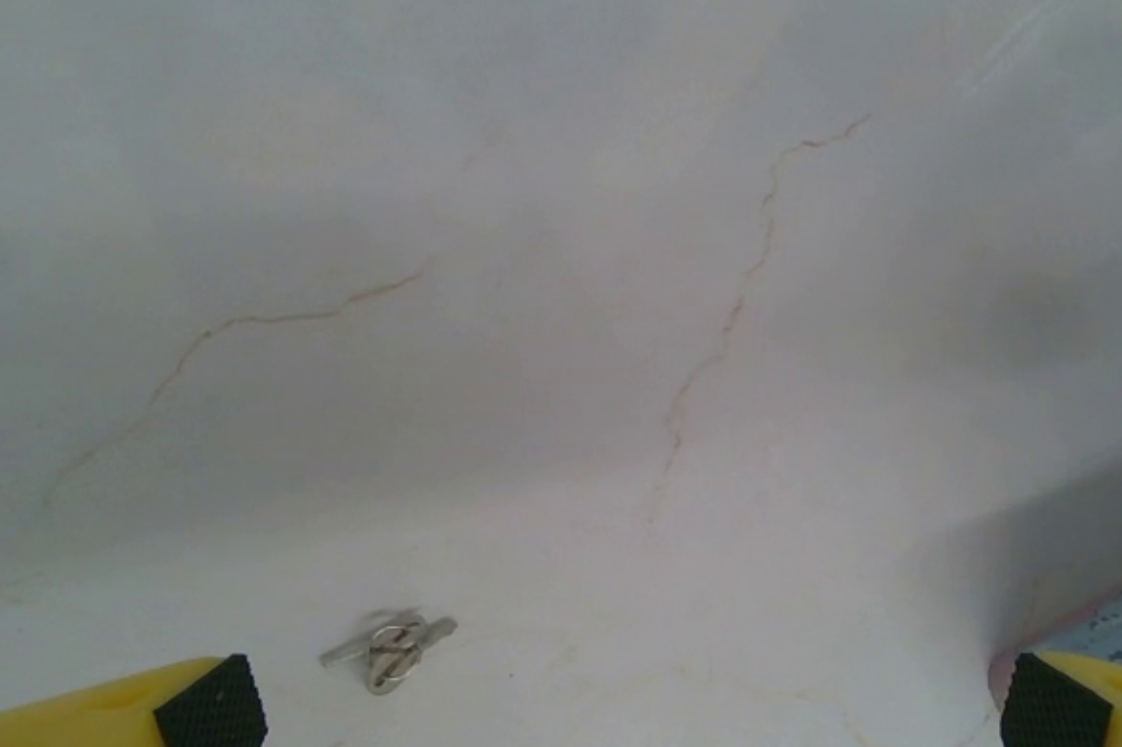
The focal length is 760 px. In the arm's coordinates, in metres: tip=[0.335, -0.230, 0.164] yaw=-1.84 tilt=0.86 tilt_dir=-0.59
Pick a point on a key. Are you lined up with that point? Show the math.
Key: at (389, 648)
Going straight down, the gripper lands at: (458, 695)
Offset right in the picture ≈ -0.021 m
Offset up in the picture ≈ 0.013 m
Picture right, in the arm's axes = (cos(yaw), sin(yaw)) = (cos(-1.84), sin(-1.84)) = (-0.266, -0.964)
Picture up, in the arm's axes = (-sin(yaw), cos(yaw)) = (0.964, -0.266)
Move = offset right × picture right + offset up × picture up = -0.021 × (-0.266, -0.964) + 0.013 × (0.964, -0.266) = (0.018, 0.017) m
New position = tip + move = (0.335, -0.230) + (0.018, 0.017) = (0.353, -0.213) m
Distance to move = √(0.018² + 0.017²) = 0.025 m
Lined up (within 0.02 m)? 0.025 ≥ 0.02, so no
